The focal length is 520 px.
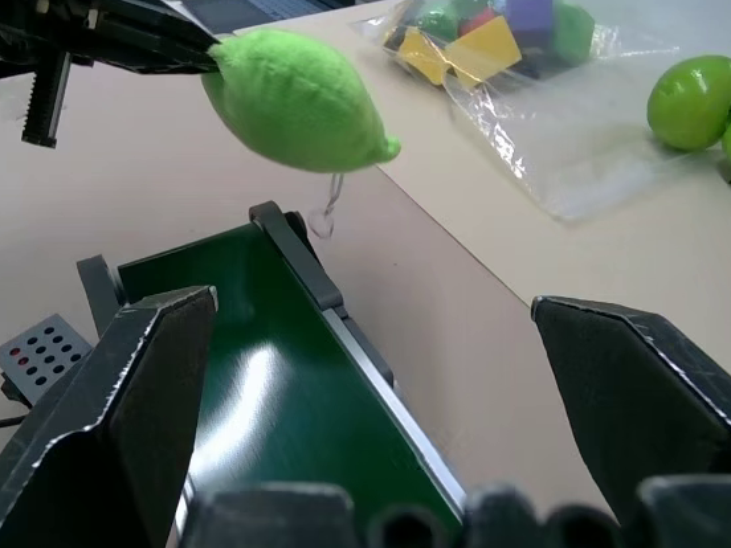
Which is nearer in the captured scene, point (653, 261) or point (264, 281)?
point (264, 281)

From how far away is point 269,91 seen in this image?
200 mm

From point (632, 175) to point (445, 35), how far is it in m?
0.23

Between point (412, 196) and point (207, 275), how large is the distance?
20.1 cm

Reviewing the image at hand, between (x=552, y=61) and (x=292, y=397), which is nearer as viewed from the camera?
(x=292, y=397)

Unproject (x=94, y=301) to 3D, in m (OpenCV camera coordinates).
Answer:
(-0.129, 0.013, 0.241)

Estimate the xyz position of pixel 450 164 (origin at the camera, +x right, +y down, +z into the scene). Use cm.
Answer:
(7.2, -9.3, 44.8)

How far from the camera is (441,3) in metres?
0.55

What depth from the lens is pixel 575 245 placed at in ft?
1.26

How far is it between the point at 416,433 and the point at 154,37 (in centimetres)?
18.5

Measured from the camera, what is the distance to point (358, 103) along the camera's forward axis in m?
0.21

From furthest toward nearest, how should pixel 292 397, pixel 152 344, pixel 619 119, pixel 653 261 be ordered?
pixel 619 119
pixel 653 261
pixel 292 397
pixel 152 344

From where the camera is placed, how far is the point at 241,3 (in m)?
1.07

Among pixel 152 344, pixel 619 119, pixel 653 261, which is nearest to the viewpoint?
pixel 152 344

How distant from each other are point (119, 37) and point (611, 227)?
0.35 m

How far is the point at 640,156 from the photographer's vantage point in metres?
0.46

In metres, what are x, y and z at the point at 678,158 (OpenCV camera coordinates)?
(0.267, -0.099, 0.455)

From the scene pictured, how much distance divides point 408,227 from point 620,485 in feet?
1.05

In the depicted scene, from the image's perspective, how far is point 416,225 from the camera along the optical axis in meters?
0.39

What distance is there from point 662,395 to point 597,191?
1.306 ft

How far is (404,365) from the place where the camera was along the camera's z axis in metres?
0.30

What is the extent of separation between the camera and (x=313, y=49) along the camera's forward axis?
20.1 cm

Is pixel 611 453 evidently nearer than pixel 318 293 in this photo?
Yes
